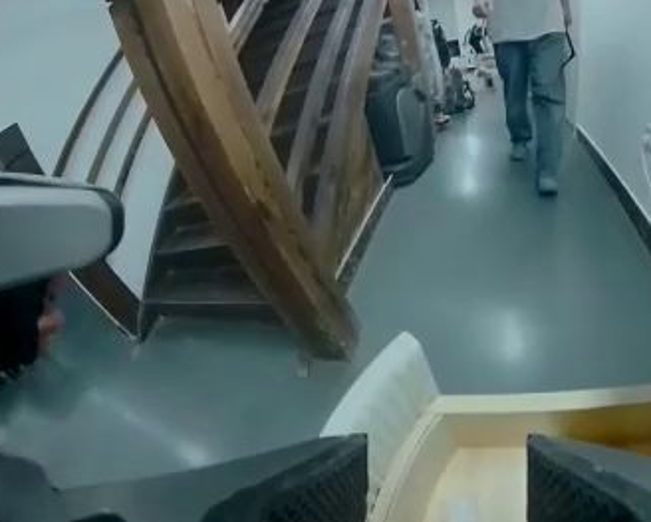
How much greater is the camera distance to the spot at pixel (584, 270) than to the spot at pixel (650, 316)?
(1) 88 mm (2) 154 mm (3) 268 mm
(3)
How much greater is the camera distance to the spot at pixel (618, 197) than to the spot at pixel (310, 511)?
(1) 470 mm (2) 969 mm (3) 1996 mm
(2)
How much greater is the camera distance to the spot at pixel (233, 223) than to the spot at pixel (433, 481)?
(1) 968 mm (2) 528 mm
(2)
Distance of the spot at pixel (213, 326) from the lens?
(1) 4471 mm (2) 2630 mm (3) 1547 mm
(3)
